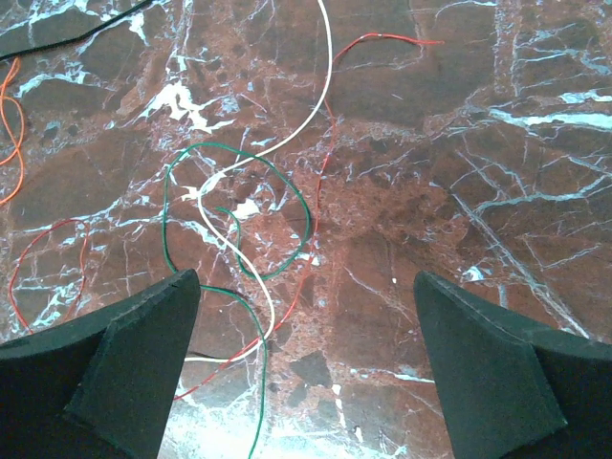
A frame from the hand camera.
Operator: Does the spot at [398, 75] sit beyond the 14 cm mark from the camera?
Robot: Yes
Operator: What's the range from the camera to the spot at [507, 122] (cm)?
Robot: That's 25.6 cm.
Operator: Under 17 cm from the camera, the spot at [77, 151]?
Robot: No
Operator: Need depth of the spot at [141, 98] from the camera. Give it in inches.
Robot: Roughly 13.5 in from the viewpoint.
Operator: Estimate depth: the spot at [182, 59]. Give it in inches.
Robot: The spot at [182, 59] sits about 13.4 in away.
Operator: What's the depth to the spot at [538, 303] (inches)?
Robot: It's about 9.1 in away.
